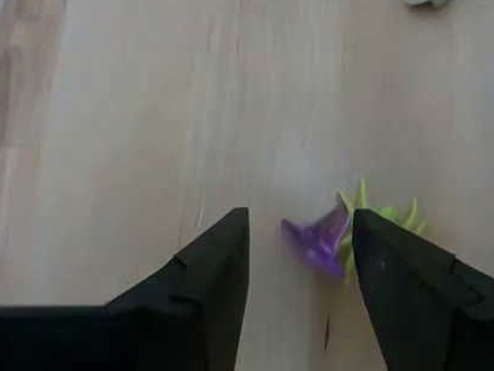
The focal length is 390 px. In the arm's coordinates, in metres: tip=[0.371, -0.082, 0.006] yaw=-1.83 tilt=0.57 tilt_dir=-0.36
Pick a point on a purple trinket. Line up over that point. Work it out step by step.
Purple trinket: pixel (317, 242)
Going straight down, the gripper lands at: (298, 227)
Offset right in the image: about 0.005 m
Offset up in the image: about -0.005 m
Image right, in the arm's axes = (cos(yaw), sin(yaw)) = (cos(-1.83), sin(-1.83)) = (-0.256, -0.967)
Image up, in the arm's axes = (-sin(yaw), cos(yaw)) = (0.967, -0.256)
Move = offset right * image right + offset up * image up = 0.005 * (-0.256, -0.967) + (-0.005) * (0.967, -0.256) = (-0.006, -0.004) m
New position = tip + move = (0.371, -0.082) + (-0.006, -0.004) = (0.365, -0.086) m
Length of the move = sqrt((-0.006)^2 + (-0.004)^2) = 0.007 m
Lined up to begin with (within 0.02 m)? 0.007 < 0.02, so yes
